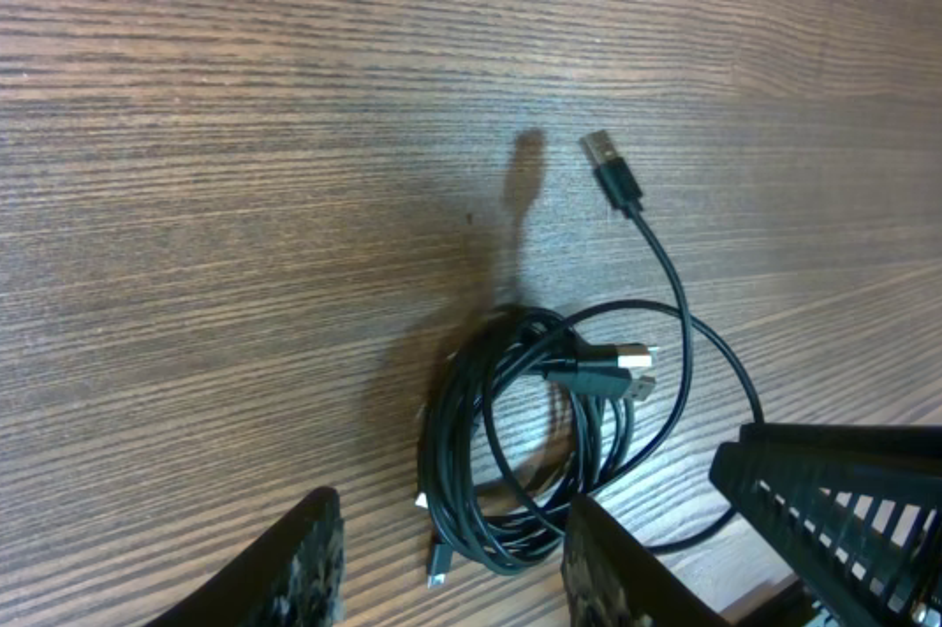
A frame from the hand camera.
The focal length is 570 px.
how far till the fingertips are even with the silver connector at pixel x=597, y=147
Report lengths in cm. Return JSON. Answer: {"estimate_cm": 16.9}
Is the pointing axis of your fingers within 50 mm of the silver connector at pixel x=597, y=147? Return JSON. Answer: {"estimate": false}
